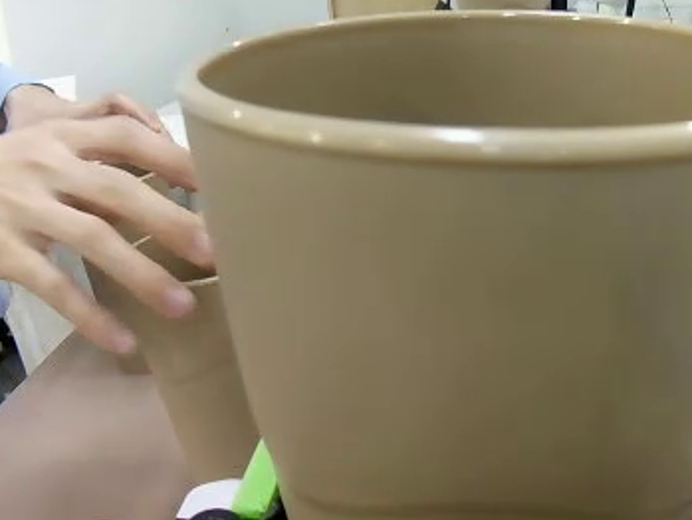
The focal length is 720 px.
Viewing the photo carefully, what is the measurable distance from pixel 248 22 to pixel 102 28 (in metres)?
1.416

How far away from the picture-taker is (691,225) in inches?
2.25

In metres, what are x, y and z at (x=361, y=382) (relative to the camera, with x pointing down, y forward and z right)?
(0.012, 0.071, 0.001)

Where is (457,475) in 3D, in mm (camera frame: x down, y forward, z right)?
(23, 74, 11)

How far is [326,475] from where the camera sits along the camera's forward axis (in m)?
0.083

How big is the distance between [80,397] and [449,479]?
1.710ft

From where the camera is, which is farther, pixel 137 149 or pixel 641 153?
pixel 137 149

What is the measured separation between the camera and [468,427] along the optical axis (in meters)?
0.070

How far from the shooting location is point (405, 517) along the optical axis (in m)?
0.080

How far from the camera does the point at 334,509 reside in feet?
0.283

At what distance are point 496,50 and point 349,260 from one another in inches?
2.67

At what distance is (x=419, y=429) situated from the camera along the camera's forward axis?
7.2 cm

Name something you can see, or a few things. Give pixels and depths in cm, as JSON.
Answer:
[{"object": "tilted cup", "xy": [500, 298], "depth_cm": 6.1}]

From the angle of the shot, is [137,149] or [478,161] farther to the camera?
[137,149]

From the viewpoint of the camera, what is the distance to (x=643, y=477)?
2.95 inches

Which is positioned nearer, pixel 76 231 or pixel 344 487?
pixel 344 487

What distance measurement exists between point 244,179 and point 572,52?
0.071 metres

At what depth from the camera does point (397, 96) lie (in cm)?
11.6
